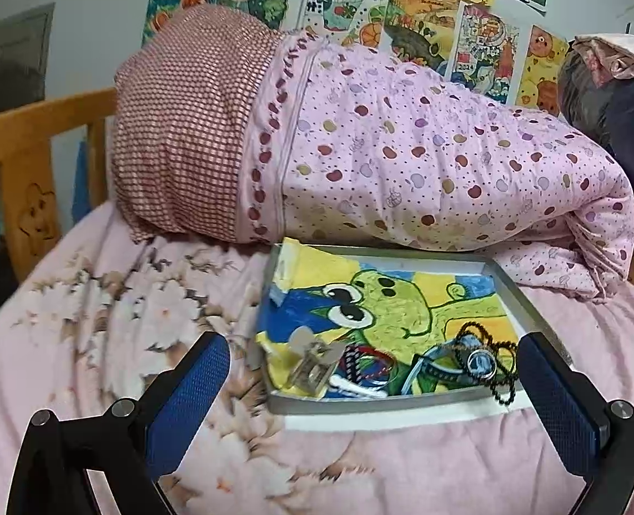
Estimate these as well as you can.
[INFO] estimated depth of the shallow grey tray at (519,296): 429 mm
[INFO] rolled pink dotted quilt (x, y): (422,173)
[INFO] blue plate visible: Nope
[INFO] the spot at pixel (141,342) z distance from camera: 320 mm
